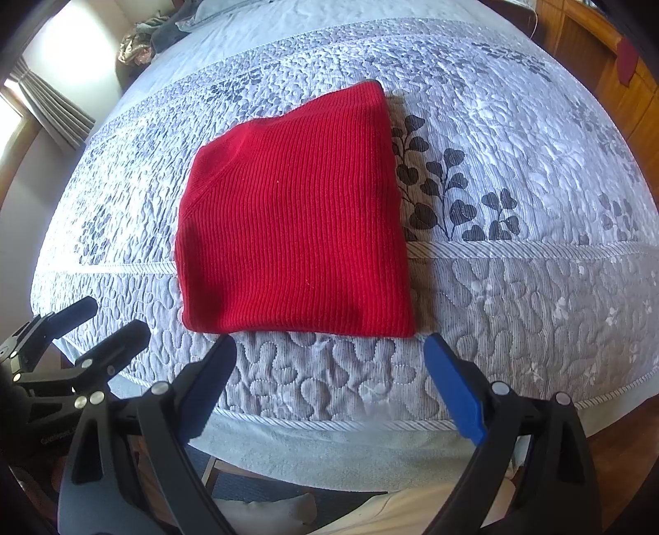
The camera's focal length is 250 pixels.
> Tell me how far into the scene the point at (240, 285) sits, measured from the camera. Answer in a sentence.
Seen from the camera, the point at (240, 285) lies at a depth of 233 mm.
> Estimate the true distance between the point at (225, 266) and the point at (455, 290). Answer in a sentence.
From the point at (225, 266) to the point at (455, 290) it is 218 mm.
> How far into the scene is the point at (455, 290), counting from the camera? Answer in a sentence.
The point at (455, 290) has a depth from the camera of 202 mm.
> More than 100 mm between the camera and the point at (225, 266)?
yes
